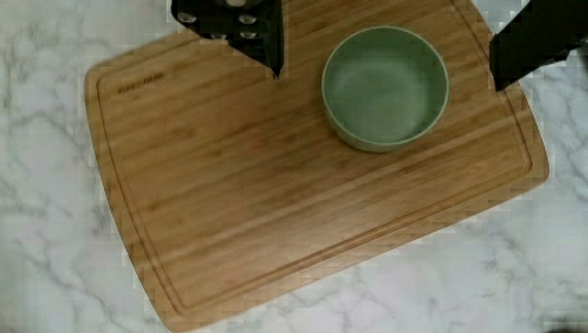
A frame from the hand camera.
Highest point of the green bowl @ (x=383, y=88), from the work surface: 6.1 cm.
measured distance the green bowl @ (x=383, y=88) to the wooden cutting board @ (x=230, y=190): 18.5 cm.
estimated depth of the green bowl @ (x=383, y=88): 43.5 cm.
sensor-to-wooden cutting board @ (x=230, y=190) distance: 42.2 cm.
